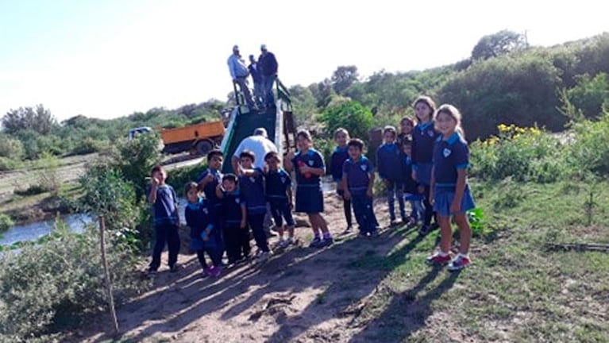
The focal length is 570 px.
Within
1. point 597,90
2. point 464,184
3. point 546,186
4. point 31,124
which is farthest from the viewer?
point 31,124

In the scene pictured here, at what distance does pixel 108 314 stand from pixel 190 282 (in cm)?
113

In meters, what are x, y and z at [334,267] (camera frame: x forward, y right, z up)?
(6.43, 0.34, -1.09)

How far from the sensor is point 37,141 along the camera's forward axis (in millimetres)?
48906

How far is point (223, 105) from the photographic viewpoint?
6222 centimetres

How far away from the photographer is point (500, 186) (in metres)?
9.44

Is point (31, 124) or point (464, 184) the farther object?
point (31, 124)

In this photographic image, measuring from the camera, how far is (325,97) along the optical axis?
54188mm

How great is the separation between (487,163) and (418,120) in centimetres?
515

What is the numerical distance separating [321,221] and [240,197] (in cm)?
115

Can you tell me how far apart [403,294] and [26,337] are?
11.9 ft

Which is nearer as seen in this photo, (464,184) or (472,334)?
(472,334)

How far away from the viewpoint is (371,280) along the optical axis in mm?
5719

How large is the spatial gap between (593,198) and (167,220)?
18.4 ft

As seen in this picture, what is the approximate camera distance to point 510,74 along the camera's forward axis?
2456 centimetres

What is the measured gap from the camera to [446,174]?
5289 mm

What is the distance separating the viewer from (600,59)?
2472 centimetres

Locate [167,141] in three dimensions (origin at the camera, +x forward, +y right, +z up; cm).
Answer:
(2767, -666, 145)

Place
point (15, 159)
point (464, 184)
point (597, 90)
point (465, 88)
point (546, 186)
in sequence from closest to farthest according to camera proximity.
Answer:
point (464, 184), point (546, 186), point (597, 90), point (465, 88), point (15, 159)

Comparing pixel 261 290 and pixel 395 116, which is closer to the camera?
pixel 261 290

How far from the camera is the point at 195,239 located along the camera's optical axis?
281 inches

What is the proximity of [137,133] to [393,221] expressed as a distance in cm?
1159

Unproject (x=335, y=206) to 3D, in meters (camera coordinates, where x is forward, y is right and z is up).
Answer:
(11.44, 0.62, -0.70)
